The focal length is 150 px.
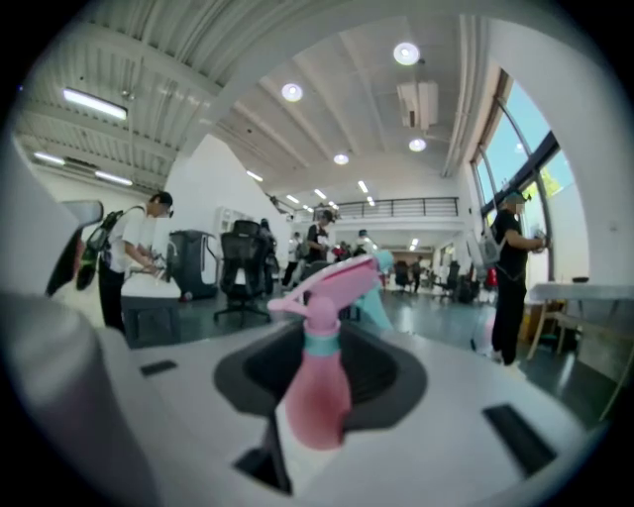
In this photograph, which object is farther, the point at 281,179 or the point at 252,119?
the point at 281,179

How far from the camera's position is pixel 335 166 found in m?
6.972

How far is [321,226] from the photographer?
2306 mm

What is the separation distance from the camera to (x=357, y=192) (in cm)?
706.7

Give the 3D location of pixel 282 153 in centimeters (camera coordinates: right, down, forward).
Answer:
(-194.6, -476.1, 665.2)

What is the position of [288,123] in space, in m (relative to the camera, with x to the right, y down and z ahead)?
(-1.324, -5.076, 4.919)

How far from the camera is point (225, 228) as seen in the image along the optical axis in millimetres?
3404

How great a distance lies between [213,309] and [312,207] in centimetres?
762.0

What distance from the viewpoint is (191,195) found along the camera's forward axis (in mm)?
2403

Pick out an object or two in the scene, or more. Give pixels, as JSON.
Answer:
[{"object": "bottle", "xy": [318, 391]}]

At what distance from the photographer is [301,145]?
619.6 cm

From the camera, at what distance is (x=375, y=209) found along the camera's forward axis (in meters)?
6.245

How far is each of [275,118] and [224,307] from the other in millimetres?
6621

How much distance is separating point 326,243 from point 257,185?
3.756 meters

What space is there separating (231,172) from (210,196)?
1.017 meters

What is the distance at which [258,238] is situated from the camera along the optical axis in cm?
148.9

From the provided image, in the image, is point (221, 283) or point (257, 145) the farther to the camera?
point (257, 145)

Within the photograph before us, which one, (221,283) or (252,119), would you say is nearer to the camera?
(221,283)
